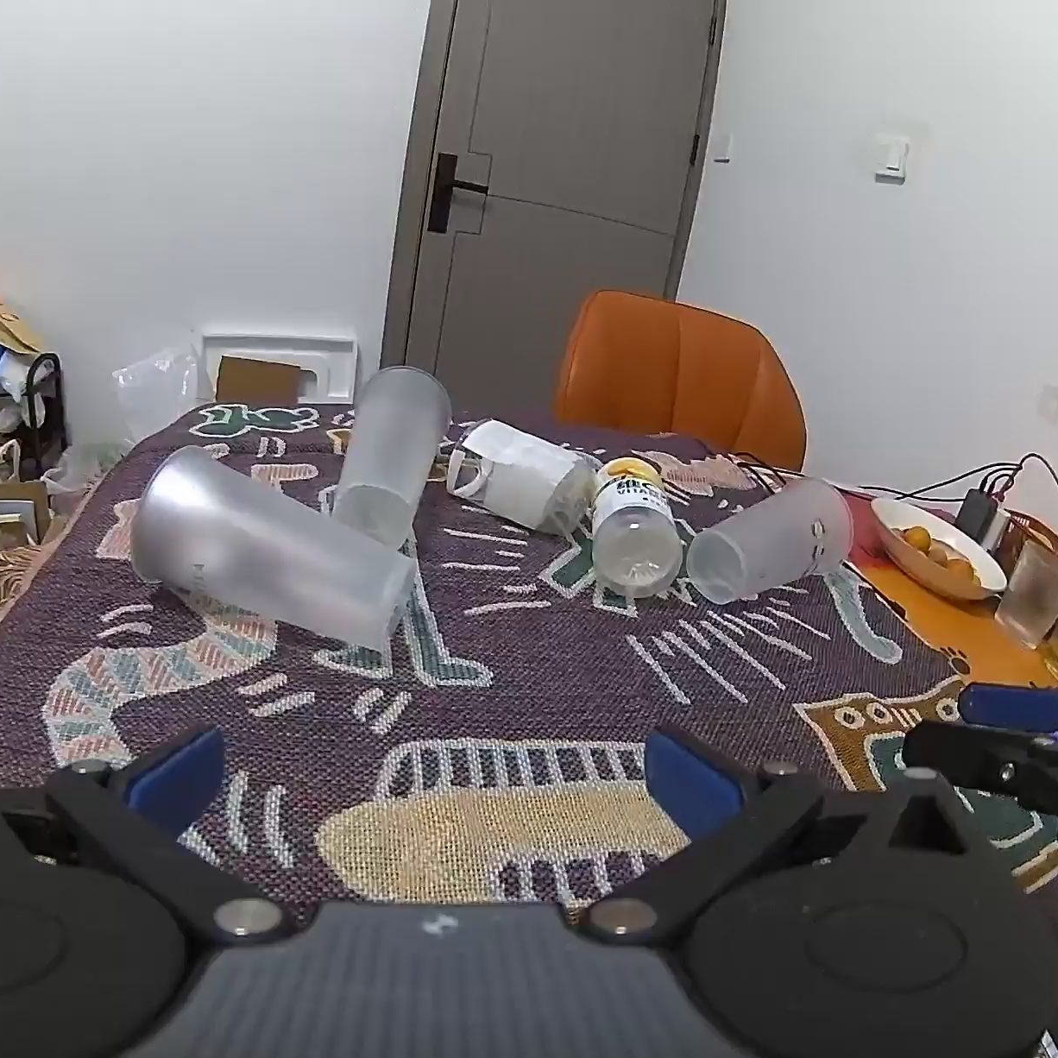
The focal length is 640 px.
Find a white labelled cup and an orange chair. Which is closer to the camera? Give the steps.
White labelled cup: pixel (523, 475), depth ≈ 47.0 cm
Orange chair: pixel (683, 372), depth ≈ 97.9 cm
Comparison: 47.0 < 97.9
Closer to the camera: white labelled cup
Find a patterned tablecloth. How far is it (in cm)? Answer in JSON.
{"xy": [532, 657], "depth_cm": 36.8}
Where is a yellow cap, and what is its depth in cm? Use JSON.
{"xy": [634, 469], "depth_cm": 47.6}
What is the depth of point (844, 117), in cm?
93.9
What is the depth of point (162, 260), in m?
1.544
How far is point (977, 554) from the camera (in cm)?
58.4
